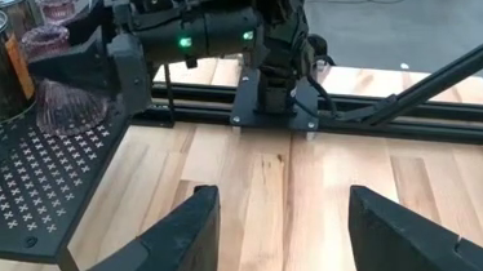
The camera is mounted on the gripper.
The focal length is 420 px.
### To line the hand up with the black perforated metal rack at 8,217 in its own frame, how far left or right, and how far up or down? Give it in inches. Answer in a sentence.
To center the black perforated metal rack at 8,217 on the tool axis, the gripper moves 7.9in left and 4.6in down.

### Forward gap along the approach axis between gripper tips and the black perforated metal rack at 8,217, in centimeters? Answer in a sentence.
Moving straight along its axis, the tool tip reaches the level of the black perforated metal rack at 8,217 after 18.9cm.

